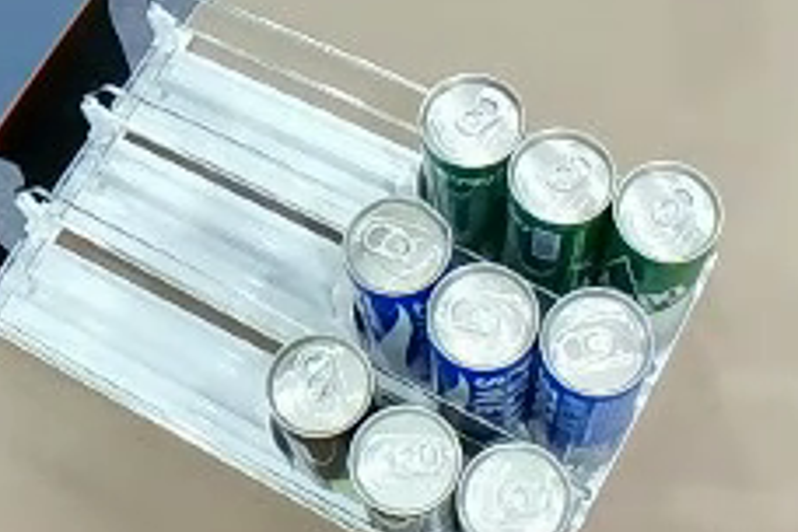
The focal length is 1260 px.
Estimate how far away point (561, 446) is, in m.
0.620
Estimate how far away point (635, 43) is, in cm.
74.2
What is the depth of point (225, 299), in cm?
73.8
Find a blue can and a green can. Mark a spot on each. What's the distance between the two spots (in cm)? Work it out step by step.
Blue can: pixel (481, 306), depth ≈ 56.4 cm
Green can: pixel (558, 173), depth ≈ 57.7 cm
Gap in the image plane ≈ 7.6 cm
Depth gap = 57.7 − 56.4 = 1.3 cm
Distance = √(gap in the image plane² + depth gap²) = √(7.6² + 1.3²) = 7.7 cm
